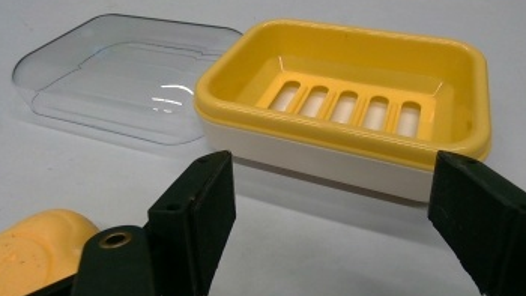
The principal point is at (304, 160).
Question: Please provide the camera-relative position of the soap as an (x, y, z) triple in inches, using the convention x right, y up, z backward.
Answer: (-3.2, -1.1, -3.8)

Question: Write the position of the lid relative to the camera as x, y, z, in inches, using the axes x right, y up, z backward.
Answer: (-5.2, 2.3, -8.9)

